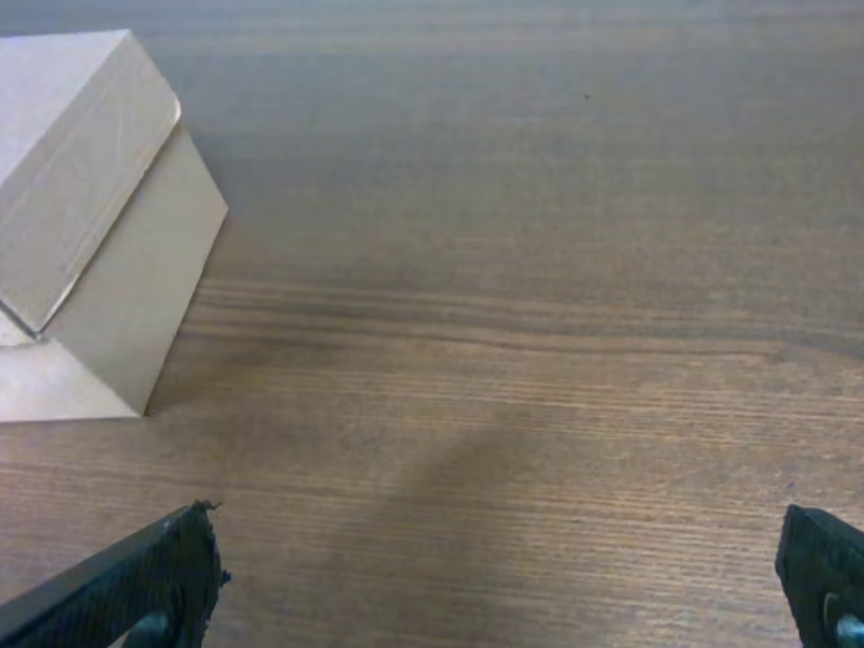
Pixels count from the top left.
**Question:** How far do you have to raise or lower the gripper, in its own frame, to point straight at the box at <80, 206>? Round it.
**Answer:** up 0.02 metres

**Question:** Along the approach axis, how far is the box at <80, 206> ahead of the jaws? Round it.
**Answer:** 0.14 metres

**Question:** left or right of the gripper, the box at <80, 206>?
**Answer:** left

